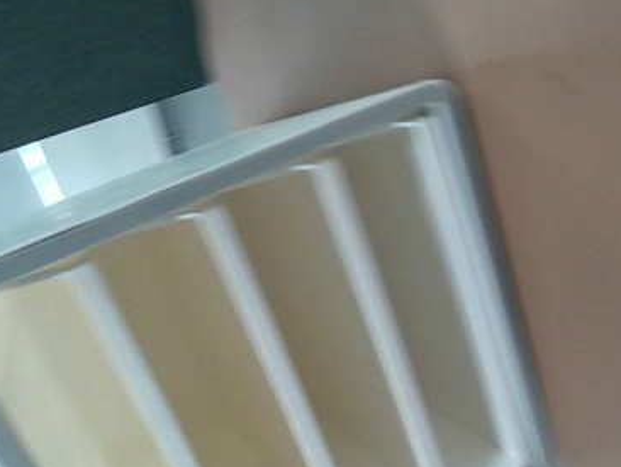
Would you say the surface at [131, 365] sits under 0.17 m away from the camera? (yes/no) no
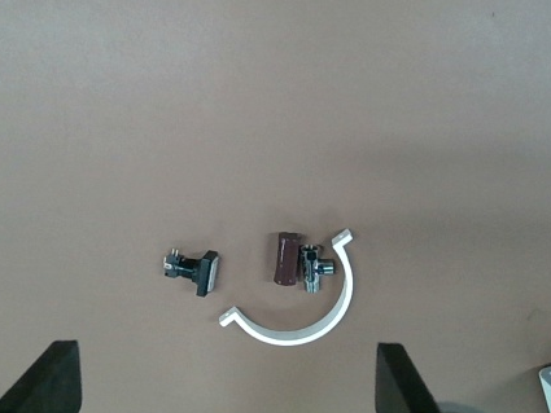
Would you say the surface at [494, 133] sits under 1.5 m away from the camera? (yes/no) yes
